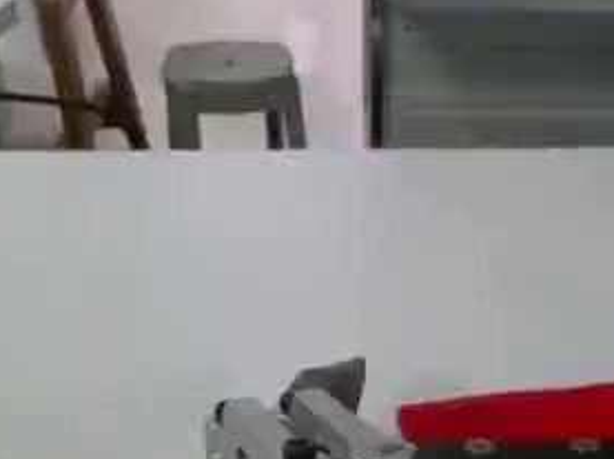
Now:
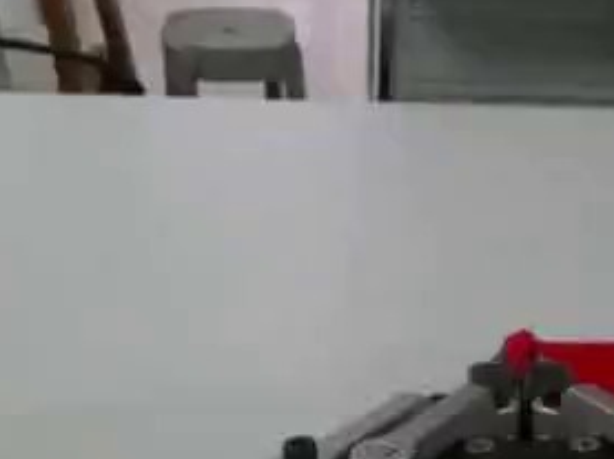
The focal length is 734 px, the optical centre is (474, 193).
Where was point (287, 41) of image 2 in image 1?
[285, 73]
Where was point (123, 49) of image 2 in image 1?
[125, 88]
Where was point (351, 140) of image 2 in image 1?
[332, 188]
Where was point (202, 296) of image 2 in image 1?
[190, 345]
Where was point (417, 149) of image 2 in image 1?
[395, 195]
